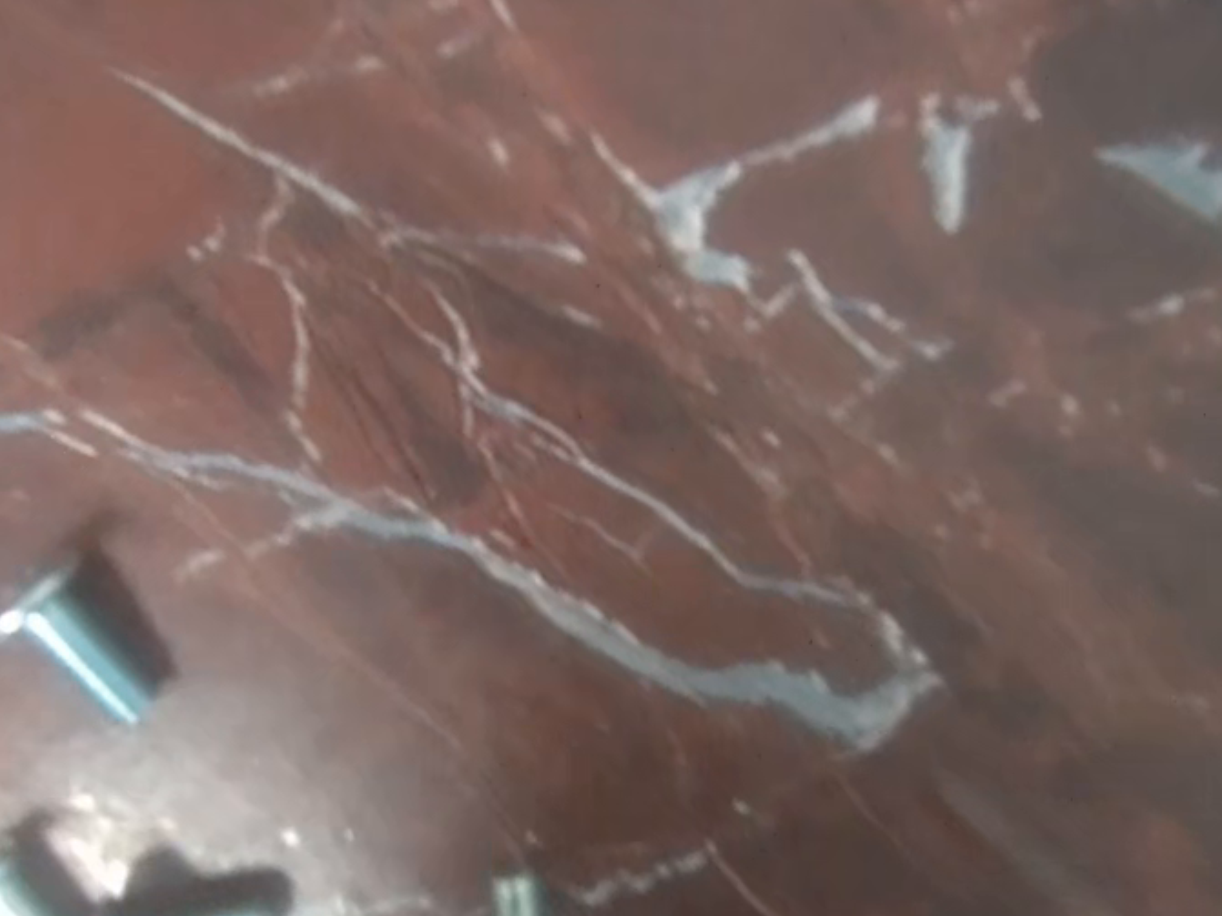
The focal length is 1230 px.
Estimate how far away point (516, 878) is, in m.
0.117
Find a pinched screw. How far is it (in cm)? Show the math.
Pixel: (81, 627)
Opposite edges: (28, 588), (159, 670)
Size in pixels = √((159 − 28)² + (670 − 588)²) = 155 px
True size ≈ 1.4 cm
Distance = focal length × true size ÷ size in pixels = 1230 × 1.4 ÷ 155 = 11.1 cm
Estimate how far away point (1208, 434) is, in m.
0.108
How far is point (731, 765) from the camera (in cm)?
11.5
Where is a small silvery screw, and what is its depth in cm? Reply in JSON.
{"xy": [518, 900], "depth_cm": 11.7}
